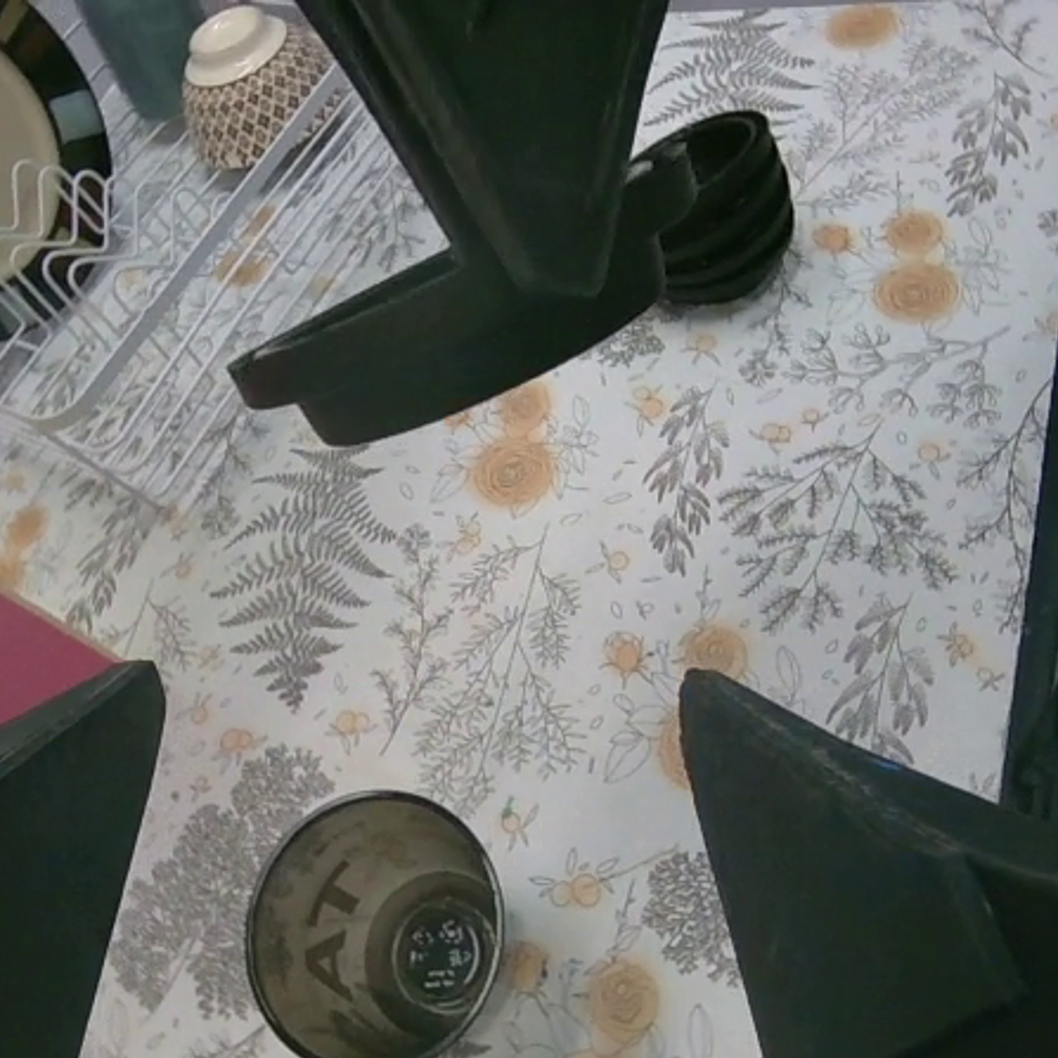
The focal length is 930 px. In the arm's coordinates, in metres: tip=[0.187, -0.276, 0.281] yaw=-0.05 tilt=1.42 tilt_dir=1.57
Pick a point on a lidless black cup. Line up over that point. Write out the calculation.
Lidless black cup: pixel (375, 929)
Spot straight below the gripper: (597, 950)
Gap right in the picture ~ -0.090 m
Gap up in the picture ~ 0.011 m
Picture right, in the arm's axes = (cos(yaw), sin(yaw)) = (cos(-0.05), sin(-0.05)) = (0.999, -0.050)
Picture up, in the arm's axes = (-sin(yaw), cos(yaw)) = (0.050, 0.999)
Move = gap right * picture right + gap up * picture up = -0.090 * (0.999, -0.050) + 0.011 * (0.050, 0.999) = (-0.089, 0.015) m
New position = tip + move = (0.187, -0.276) + (-0.089, 0.015) = (0.098, -0.261) m
Length of the move = sqrt((-0.089)**2 + 0.015**2) = 0.090 m
Already lined up (within 0.02 m)? 0.090 >= 0.02, so no
